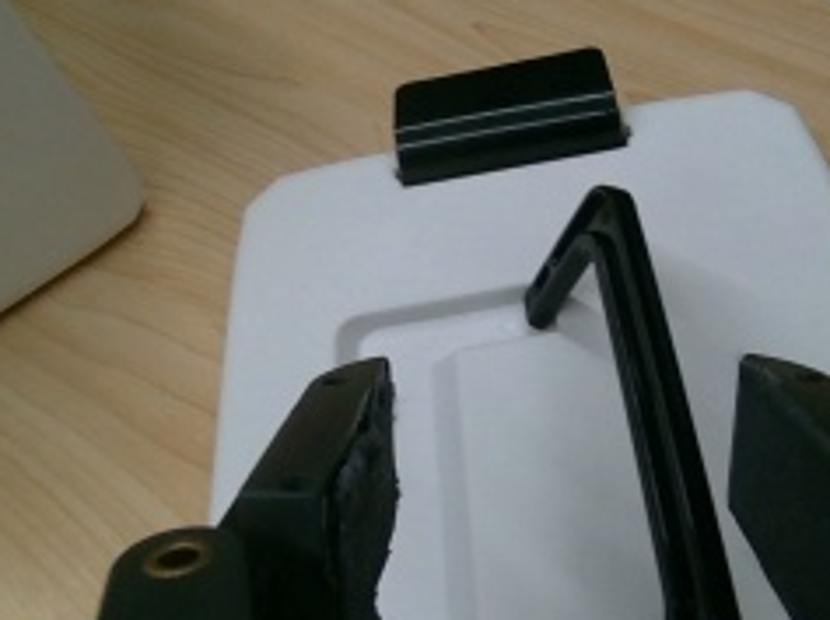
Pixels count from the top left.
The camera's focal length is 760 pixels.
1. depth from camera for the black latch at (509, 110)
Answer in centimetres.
approximately 22.1 centimetres
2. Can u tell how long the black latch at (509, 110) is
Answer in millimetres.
approximately 64 millimetres
